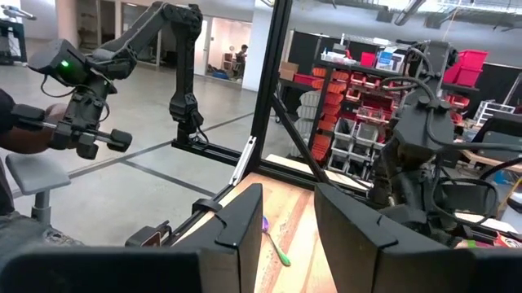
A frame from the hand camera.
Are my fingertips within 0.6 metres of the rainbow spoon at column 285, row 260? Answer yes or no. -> Yes.
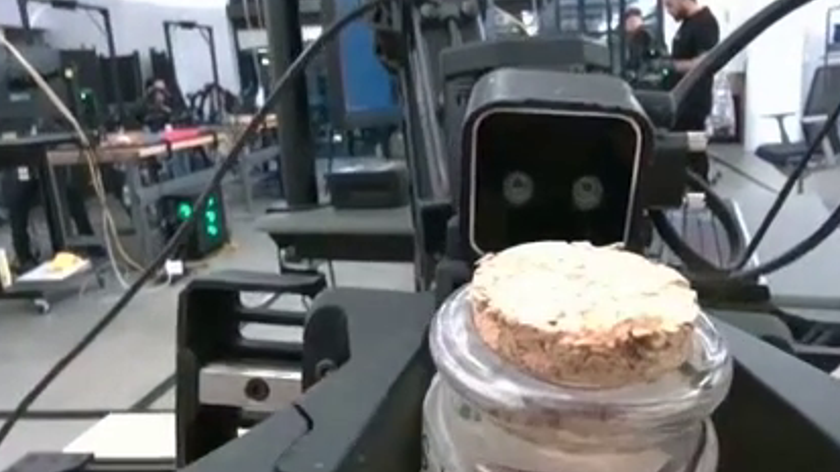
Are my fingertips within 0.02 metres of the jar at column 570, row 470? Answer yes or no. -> No.
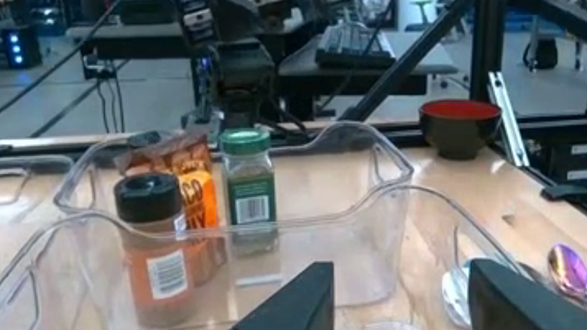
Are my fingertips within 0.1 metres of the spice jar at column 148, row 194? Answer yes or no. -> No.
